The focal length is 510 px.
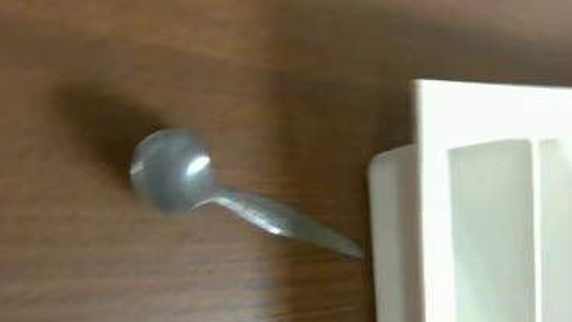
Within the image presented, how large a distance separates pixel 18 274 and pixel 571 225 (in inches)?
11.51

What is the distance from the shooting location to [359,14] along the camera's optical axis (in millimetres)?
244

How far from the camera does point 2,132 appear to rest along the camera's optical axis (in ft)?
0.47

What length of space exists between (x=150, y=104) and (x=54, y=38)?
3.6 centimetres

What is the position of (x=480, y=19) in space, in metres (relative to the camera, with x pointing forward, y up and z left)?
(0.313, 0.083, -0.115)

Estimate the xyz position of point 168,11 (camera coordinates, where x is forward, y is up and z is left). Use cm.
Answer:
(18.0, 5.2, 4.1)

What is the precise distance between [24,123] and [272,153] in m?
0.09

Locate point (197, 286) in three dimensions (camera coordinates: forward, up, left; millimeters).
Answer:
(183, -46, 32)

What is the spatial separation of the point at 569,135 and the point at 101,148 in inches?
10.29

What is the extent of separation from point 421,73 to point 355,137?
0.06m

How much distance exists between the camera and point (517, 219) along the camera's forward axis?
0.801ft

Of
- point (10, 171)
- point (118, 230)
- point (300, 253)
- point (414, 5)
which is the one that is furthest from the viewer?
point (414, 5)

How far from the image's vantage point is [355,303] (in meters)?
0.24

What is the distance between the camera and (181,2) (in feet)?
0.60

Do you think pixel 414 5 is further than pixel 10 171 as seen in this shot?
Yes

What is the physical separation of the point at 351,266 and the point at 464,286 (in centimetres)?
6.8

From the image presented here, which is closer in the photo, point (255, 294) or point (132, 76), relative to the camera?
point (132, 76)

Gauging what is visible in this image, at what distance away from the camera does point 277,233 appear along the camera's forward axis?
0.681 feet

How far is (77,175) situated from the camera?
15.7 cm

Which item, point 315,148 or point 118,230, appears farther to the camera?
point 315,148

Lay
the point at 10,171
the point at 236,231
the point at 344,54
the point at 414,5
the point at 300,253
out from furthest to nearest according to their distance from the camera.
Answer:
1. the point at 414,5
2. the point at 344,54
3. the point at 300,253
4. the point at 236,231
5. the point at 10,171

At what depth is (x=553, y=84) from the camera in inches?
14.82

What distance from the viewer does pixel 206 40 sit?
7.47 inches
